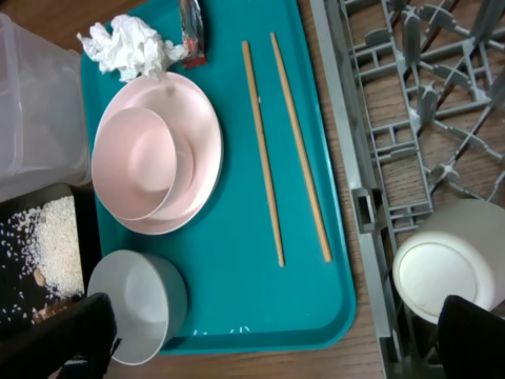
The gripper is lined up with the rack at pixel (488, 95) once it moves 16.5cm to the right and 2.7cm up.
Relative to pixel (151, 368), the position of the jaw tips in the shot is higher.
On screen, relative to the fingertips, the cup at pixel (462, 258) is higher.
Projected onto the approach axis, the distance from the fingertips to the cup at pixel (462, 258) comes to 8.4cm.
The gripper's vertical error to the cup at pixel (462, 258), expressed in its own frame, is 4.3cm down.
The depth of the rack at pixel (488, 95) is 26.3cm.
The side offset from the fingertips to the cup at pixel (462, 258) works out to 10.4cm to the right.
